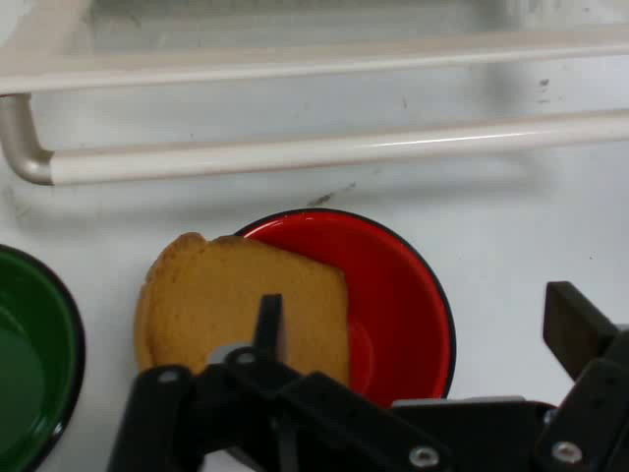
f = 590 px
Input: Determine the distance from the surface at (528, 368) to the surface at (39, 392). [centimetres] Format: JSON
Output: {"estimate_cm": 30.1}
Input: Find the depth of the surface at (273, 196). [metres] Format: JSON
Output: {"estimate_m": 0.425}
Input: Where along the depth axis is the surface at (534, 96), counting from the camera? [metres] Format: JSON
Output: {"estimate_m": 0.469}
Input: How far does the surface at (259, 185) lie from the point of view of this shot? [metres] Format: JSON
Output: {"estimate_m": 0.428}
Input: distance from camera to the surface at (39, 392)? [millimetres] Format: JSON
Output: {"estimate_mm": 358}
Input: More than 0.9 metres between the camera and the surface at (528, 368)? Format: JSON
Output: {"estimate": false}
